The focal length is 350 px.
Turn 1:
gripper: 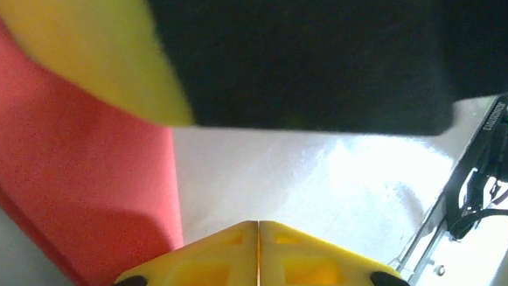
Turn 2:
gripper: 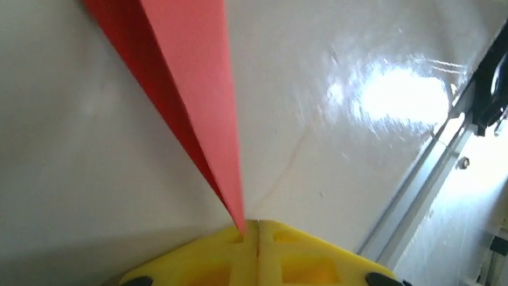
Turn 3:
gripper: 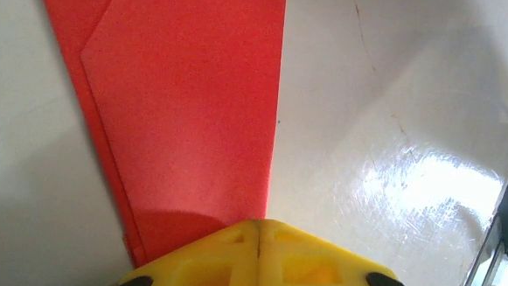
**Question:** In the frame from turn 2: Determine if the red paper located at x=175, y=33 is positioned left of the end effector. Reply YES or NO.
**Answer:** YES

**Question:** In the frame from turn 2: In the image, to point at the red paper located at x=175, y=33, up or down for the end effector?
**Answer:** Seen from the hand camera, aiming at the red paper located at x=175, y=33 calls for a shift up.

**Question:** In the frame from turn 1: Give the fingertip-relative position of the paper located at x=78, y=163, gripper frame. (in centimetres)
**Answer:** For the tool tip to get to the paper located at x=78, y=163, move it 3.8 cm to the left, 3.2 cm up and 1.0 cm back.

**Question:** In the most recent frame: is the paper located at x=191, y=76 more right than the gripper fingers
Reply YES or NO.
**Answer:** NO

